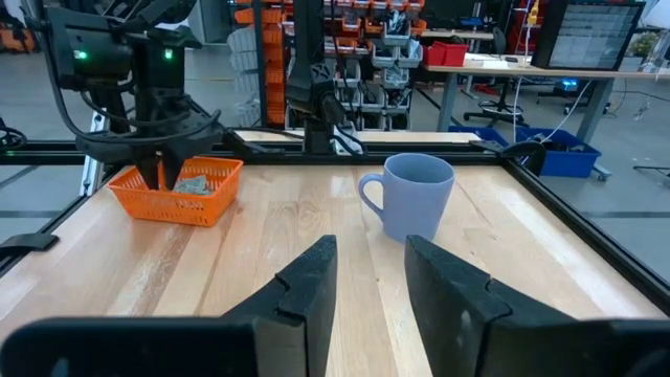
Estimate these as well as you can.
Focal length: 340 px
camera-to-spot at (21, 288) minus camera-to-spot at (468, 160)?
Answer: Around -30.2 cm, I think.
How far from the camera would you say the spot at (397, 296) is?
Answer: Estimated at 36.8 cm.
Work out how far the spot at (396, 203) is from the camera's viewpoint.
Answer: 42.1 cm.
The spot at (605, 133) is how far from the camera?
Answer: About 340.3 cm.
